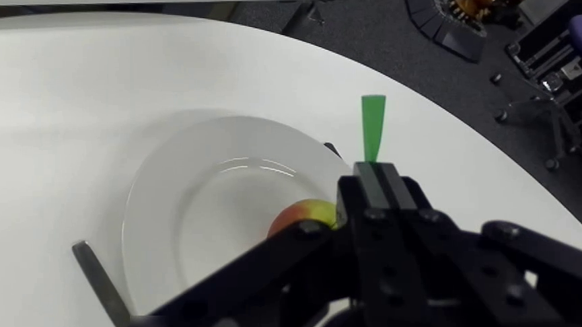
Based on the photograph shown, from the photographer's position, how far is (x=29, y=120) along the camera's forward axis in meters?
0.346

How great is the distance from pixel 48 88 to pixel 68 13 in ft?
0.313

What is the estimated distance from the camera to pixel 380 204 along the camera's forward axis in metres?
0.135

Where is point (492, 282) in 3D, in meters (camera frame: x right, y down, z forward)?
(0.040, 0.024, 0.094)

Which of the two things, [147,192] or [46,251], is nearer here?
[46,251]

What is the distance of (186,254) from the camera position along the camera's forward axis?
0.344 meters

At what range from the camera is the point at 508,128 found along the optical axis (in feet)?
7.893

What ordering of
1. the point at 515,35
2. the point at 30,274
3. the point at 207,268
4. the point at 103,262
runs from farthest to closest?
the point at 515,35 → the point at 207,268 → the point at 103,262 → the point at 30,274

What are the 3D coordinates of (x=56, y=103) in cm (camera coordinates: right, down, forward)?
(-18.8, -4.8, 36.5)

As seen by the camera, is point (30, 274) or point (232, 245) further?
point (232, 245)

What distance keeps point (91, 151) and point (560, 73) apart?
2.877 m

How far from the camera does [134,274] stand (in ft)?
0.985

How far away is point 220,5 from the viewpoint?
590 millimetres

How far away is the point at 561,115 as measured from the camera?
2553mm

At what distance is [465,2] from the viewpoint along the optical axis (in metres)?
2.684

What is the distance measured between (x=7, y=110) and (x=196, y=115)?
0.155 m

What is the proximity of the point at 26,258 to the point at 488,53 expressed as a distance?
3008mm

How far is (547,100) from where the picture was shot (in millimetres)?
2532

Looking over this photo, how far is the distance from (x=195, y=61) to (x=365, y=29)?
1.897 meters

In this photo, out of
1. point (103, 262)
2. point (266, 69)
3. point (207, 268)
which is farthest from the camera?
point (266, 69)

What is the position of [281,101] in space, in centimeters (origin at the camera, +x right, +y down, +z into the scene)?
(-1.1, -7.0, 51.2)

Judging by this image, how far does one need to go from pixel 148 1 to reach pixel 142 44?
58 millimetres

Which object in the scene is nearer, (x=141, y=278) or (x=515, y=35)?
(x=141, y=278)
